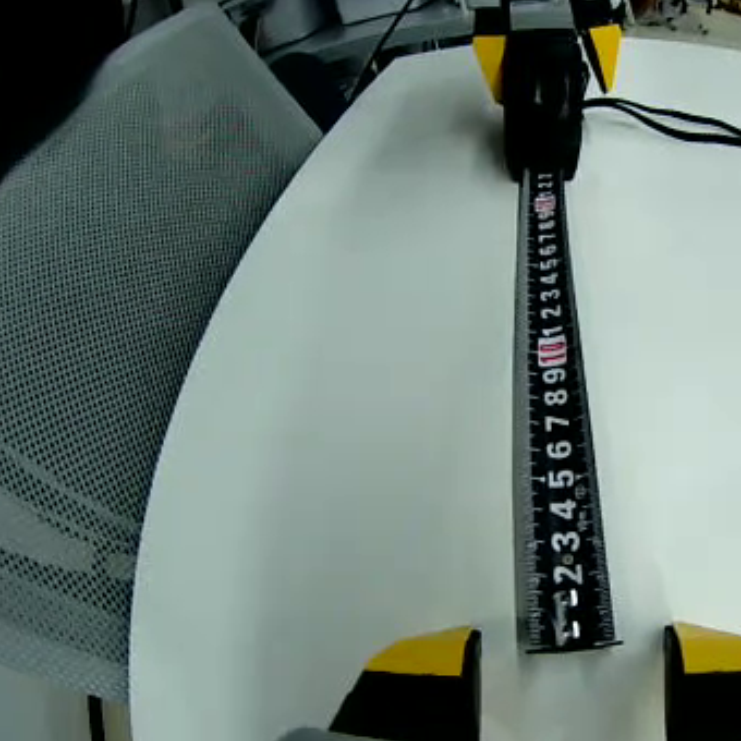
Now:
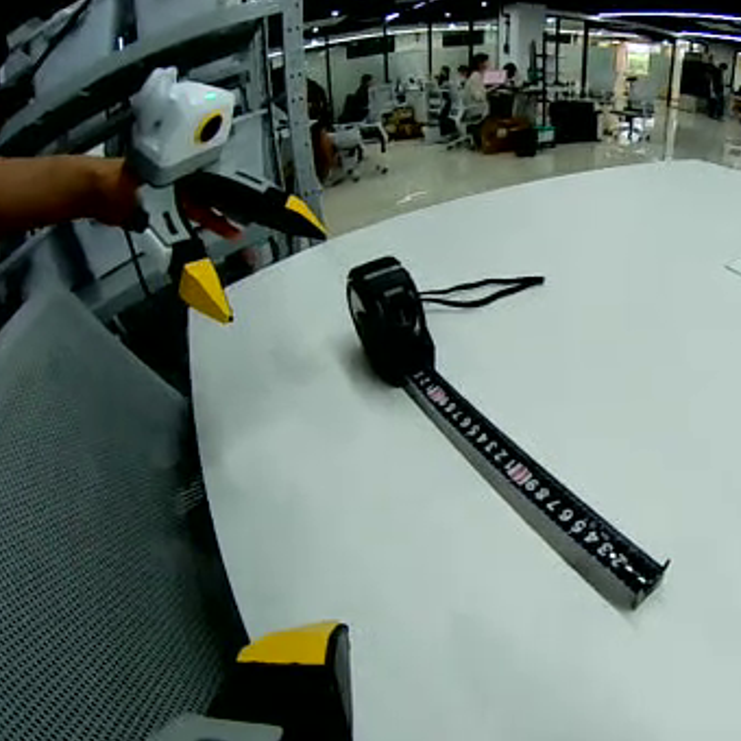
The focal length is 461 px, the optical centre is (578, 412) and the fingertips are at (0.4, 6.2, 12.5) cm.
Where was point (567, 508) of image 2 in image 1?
[568, 441]
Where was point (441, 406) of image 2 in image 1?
[537, 220]
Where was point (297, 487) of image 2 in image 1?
[333, 252]
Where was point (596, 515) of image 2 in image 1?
[597, 476]
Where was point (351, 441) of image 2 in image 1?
[426, 227]
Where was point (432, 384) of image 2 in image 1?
[550, 191]
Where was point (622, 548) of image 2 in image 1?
[589, 555]
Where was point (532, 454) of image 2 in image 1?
[584, 330]
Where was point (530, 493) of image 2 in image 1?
[542, 388]
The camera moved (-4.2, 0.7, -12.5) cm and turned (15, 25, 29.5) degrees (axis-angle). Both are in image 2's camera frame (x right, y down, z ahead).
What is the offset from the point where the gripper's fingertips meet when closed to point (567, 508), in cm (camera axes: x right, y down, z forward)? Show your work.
Same point in image 1: (568, 441)
Lens distortion: small
Without the rotation = (568, 441) rotated by (-15, -25, -29.5) degrees = (407, 632)
Parallax in x = 407 - 567 = -160 px
Pixels from centre = 407 - 578 = -171 px
Depth = (focal length * move right - pixels from centre * move ahead) / parallax = (461 * (-4.2) - (-171) * (-12.5)) / (-160) = (-1936.2 - 2137.5) / (-160) = -4073.7 / (-160) = 25.5 cm
Right of the camera = (x - centre x) * depth / focal length = (567 - 578) * 25.5 / 461 = -0.6 cm
Down from the camera = (y - centre y) * depth / focal length = (508 - 412) * 25.5 / 461 = 5.3 cm
From the fingertips = (right, down, depth) - fingertips = (-0.6, 5.3, 25.5) - (0.4, 6.2, 12.5) = (-1.0, -0.9, 13.0) cm
Between the fingers? no
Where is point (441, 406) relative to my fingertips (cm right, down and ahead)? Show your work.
Same point in image 1: (537, 220)
Lens distortion: small
Without the rotation = (537, 220) rotated by (-15, -25, -29.5) degrees = (255, 430)
Parallax in x = 255 - 441 = -186 px
Pixels from centre = 255 - 578 = -323 px
Depth = (focal length * move right - pixels from centre * move ahead) / parallax = (461 * (-4.2) - (-323) * (-12.5)) / (-186) = (-1936.2 - 4037.5) / (-186) = -5973.7 / (-186) = 32.1 cm
Right of the camera ≈ -9.9 cm
Down from the camera ≈ -0.5 cm
From the fingertips = (right, down, depth) - fingertips = (-9.9, -0.5, 32.1) - (0.4, 6.2, 12.5) = (-10.3, -6.7, 19.6) cm
Between the fingers? no
